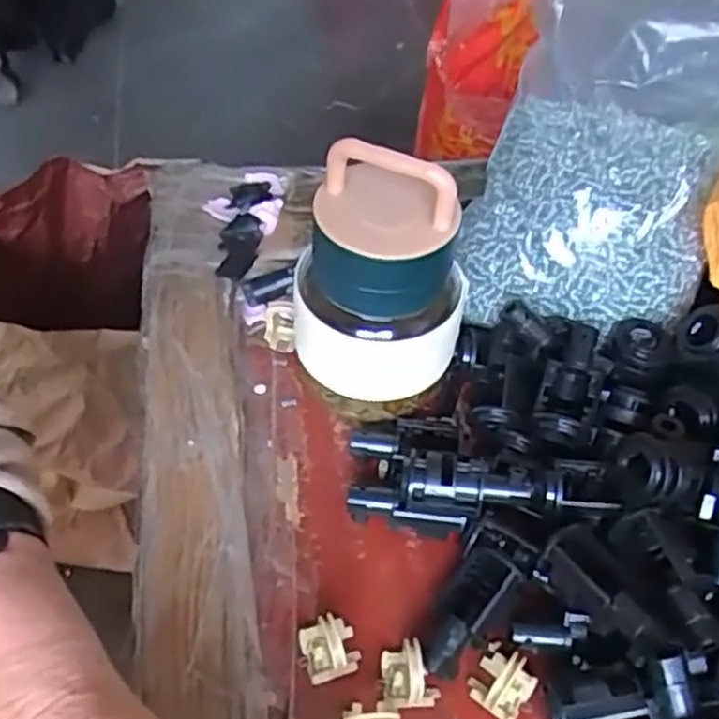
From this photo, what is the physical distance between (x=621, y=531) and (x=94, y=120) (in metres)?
2.018

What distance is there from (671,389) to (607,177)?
9.8cm

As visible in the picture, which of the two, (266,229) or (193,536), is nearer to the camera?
(193,536)

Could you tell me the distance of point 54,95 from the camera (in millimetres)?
1987

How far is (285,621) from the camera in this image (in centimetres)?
30.5

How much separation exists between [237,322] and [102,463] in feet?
1.238

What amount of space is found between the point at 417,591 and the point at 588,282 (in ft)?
0.523

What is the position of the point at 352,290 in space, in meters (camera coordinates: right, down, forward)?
(-0.003, -0.029, 0.305)

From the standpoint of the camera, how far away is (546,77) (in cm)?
36.9

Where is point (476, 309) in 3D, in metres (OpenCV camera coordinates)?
(0.059, -0.025, 0.372)

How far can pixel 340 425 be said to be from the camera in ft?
1.200

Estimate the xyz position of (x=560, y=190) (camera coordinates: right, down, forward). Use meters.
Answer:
(0.091, -0.077, 0.337)

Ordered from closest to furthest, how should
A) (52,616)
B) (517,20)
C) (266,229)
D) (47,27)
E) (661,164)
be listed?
(52,616)
(661,164)
(266,229)
(517,20)
(47,27)

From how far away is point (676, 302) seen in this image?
35.2 cm

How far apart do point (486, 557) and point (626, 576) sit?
0.055 metres

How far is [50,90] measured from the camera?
197.8cm

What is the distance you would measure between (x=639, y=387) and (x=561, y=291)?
5.6 cm

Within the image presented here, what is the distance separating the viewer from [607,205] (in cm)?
33.2

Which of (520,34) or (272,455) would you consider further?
(520,34)

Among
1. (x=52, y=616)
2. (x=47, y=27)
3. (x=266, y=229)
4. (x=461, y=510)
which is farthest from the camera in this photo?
(x=47, y=27)

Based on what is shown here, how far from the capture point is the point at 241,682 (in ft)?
0.907

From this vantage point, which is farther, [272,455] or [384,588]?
[272,455]

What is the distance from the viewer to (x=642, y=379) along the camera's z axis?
0.334 meters
